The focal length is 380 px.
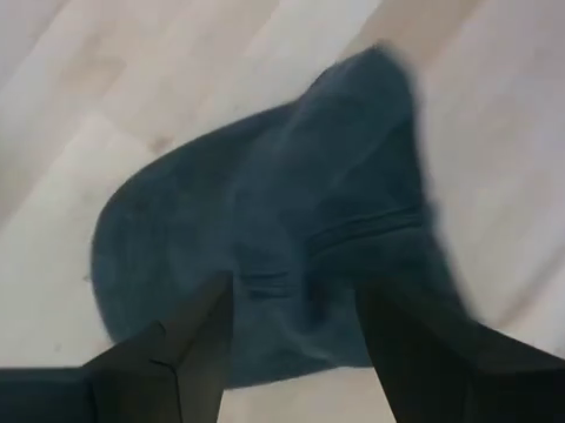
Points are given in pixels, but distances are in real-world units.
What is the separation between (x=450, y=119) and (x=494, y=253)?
0.093 meters

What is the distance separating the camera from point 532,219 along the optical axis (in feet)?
0.864

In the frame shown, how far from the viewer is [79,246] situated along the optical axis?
0.222 metres

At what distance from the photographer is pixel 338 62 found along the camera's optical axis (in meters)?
0.236

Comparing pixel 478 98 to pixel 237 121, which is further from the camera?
pixel 478 98

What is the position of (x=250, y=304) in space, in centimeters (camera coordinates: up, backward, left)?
(-4.8, -19.5, 1.7)

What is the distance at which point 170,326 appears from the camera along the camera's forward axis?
0.071 m

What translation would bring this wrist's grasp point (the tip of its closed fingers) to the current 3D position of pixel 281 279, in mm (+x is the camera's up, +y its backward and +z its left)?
(-13, -76, 3)

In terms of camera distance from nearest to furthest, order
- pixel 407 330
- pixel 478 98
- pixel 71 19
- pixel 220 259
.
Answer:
1. pixel 407 330
2. pixel 220 259
3. pixel 71 19
4. pixel 478 98

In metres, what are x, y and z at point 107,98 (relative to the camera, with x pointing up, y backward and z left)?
(0.067, -0.219, 0.104)

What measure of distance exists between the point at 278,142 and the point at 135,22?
0.114m

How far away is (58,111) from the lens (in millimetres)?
215

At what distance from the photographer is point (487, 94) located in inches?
9.96

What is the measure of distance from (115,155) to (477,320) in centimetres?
25.6

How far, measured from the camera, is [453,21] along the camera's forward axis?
247 millimetres

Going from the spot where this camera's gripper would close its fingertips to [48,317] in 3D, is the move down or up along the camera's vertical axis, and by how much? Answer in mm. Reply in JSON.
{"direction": "down", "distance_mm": 45}

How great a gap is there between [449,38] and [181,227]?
7.97 inches

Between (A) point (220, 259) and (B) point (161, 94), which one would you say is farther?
(B) point (161, 94)

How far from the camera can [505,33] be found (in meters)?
0.252

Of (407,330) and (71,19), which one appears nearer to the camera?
(407,330)

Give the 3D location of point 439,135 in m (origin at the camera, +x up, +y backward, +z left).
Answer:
(0.048, -0.250, -0.099)

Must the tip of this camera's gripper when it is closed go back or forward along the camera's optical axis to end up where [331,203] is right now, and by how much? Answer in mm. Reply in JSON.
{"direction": "forward", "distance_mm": 83}

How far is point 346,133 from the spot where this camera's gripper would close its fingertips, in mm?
107

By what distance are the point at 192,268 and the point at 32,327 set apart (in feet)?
0.384

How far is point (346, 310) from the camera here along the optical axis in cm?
18.7

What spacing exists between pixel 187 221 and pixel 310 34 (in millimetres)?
136

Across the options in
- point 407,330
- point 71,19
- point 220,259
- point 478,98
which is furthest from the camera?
point 478,98
